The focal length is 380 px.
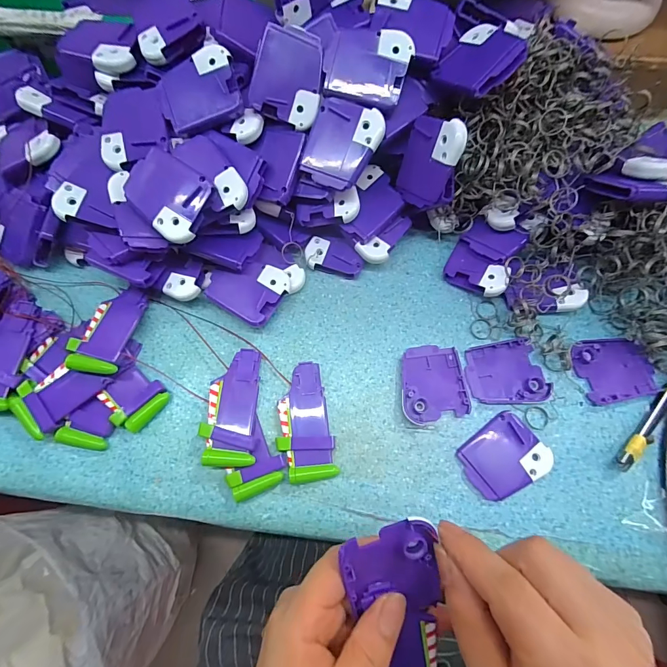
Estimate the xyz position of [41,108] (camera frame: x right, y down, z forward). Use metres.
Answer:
(-0.248, -0.191, 0.320)

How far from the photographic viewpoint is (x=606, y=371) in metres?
0.305

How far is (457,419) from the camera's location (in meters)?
0.300

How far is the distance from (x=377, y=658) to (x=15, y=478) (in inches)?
11.53

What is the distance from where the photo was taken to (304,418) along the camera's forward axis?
296 millimetres

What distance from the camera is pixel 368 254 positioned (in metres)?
0.322

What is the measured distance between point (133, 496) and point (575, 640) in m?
0.284

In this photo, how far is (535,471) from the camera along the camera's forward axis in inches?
11.14

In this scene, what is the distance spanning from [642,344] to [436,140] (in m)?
0.233

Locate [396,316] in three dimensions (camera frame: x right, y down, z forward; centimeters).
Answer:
(5.5, -1.5, 32.8)

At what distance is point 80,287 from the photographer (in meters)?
0.338

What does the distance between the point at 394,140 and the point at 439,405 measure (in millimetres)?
218

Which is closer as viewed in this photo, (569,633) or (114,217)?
(569,633)

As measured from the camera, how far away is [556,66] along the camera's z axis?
27.6cm

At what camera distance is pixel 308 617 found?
18.5 cm

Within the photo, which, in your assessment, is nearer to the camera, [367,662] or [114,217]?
[367,662]

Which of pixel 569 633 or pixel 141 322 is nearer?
pixel 569 633

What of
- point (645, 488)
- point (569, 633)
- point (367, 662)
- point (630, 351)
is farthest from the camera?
point (630, 351)

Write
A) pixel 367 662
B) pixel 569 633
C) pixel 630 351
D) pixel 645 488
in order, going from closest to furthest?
1. pixel 569 633
2. pixel 367 662
3. pixel 645 488
4. pixel 630 351

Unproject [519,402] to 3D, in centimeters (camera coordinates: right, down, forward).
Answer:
(14.8, 5.5, 30.0)

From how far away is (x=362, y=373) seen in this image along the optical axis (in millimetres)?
314

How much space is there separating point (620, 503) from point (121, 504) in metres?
0.373

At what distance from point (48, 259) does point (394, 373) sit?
0.322 meters
